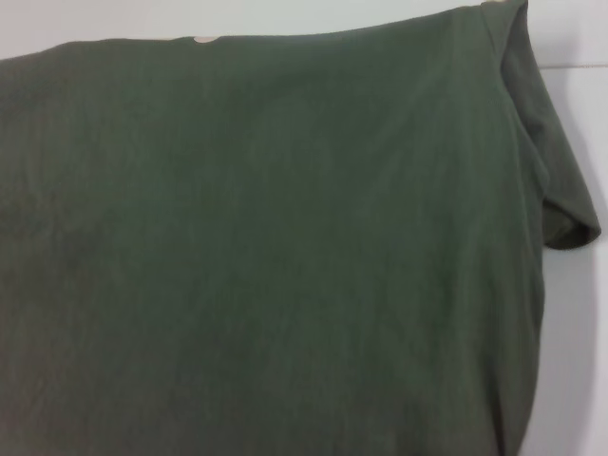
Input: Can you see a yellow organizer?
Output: no
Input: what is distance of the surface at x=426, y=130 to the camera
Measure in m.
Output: Roughly 0.284 metres from the viewpoint.
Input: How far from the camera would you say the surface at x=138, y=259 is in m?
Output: About 0.288 metres from the camera.
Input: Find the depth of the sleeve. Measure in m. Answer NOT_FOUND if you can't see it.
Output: Close to 0.246 metres.
